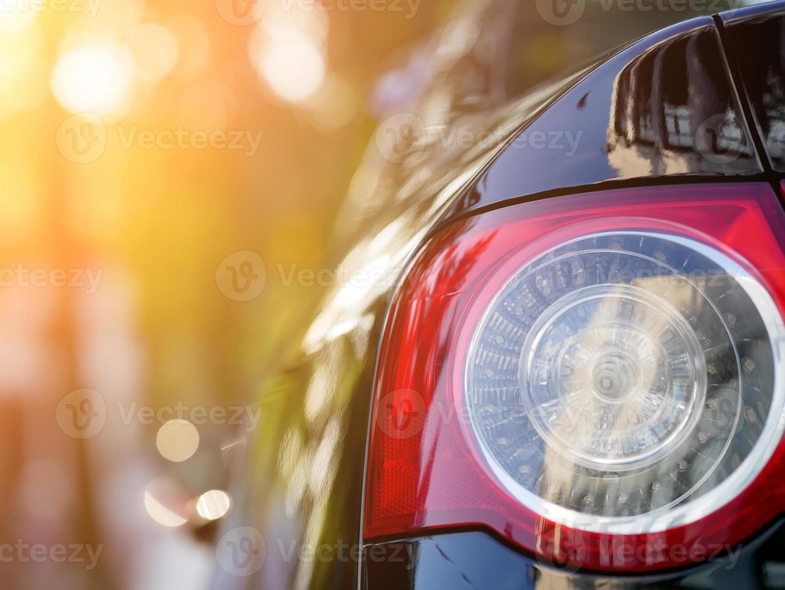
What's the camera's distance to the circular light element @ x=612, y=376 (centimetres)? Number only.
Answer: 43.4
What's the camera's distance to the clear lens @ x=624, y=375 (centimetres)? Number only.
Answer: 43.4
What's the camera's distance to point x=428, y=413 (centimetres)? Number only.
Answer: 46.0
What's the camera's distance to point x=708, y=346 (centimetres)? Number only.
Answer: 42.7
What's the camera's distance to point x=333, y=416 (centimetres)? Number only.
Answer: 50.5
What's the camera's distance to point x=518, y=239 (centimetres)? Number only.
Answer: 45.4
